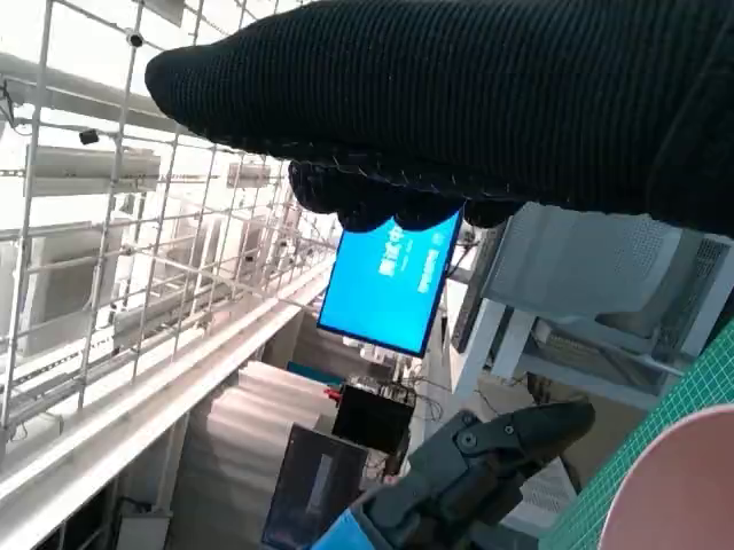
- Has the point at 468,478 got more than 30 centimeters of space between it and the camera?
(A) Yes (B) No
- (B) No
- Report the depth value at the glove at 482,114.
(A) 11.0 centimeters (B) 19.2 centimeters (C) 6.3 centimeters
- (C) 6.3 centimeters
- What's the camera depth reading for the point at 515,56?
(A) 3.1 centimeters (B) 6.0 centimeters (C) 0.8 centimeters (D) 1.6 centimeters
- (B) 6.0 centimeters
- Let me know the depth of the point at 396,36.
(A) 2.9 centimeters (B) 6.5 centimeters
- (B) 6.5 centimeters
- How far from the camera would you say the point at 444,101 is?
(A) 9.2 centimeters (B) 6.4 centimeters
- (B) 6.4 centimeters
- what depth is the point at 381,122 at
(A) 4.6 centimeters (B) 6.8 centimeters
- (B) 6.8 centimeters
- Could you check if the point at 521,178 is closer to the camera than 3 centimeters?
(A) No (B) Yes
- (A) No
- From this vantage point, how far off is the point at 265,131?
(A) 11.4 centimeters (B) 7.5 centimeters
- (B) 7.5 centimeters
